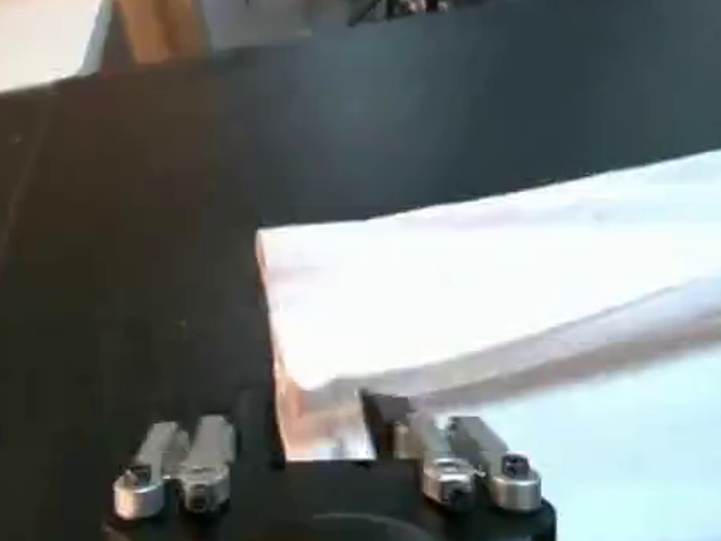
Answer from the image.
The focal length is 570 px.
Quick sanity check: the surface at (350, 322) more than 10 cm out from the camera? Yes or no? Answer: Yes.
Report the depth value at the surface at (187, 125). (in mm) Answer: 489 mm.
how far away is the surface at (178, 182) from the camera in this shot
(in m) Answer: 0.424 m.
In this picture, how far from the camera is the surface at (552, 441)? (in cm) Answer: 23.9 cm.
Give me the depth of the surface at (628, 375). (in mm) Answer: 266 mm.
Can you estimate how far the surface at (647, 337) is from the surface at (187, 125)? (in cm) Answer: 38.6 cm.
